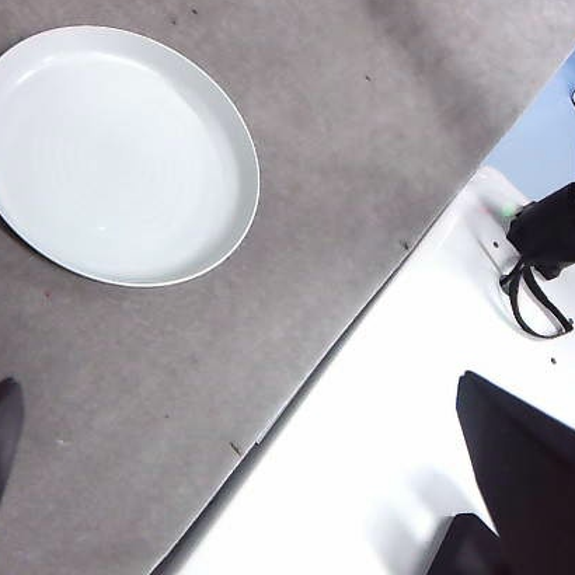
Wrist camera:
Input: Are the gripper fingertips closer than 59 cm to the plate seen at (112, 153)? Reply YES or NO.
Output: YES
